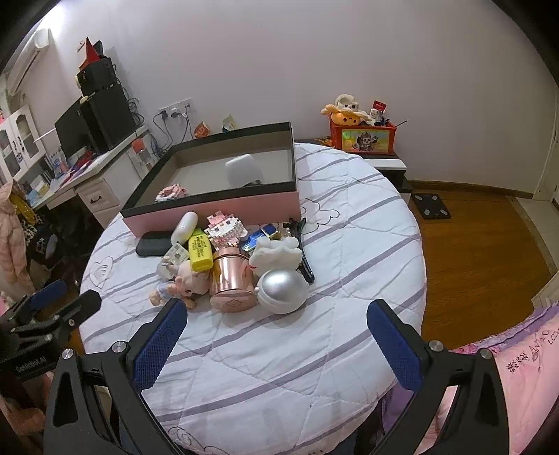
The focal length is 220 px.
Q: Give a pixel on the yellow tube, and its distance along the optical axis in cm.
A: column 200, row 249, 21.4 cm
Q: Point to a copper cup, then give the depth in cm.
A: column 231, row 282, 19.3 cm
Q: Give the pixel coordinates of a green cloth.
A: I can't see the green cloth here.
